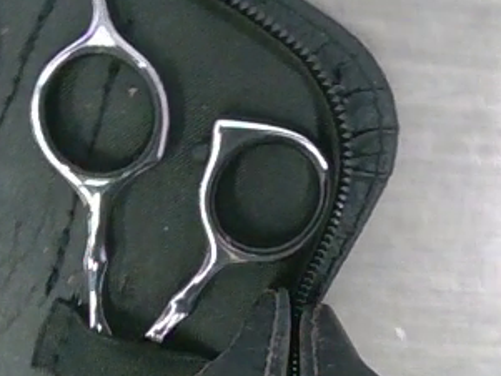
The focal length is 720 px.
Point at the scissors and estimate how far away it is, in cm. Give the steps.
Pixel: (237, 135)
Edges: (31, 126), (166, 129)
Apparent span = √((166 − 31)² + (129 − 126)²) = 135 px
Physical span ≈ 2.7 cm
Distance from the camera = focal length × physical span ÷ apparent span = 720 × 2.7 ÷ 135 = 14.4 cm
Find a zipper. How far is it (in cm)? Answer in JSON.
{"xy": [305, 291], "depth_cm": 15.1}
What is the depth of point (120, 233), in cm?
15.0
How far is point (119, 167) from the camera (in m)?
0.147
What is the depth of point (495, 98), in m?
0.143
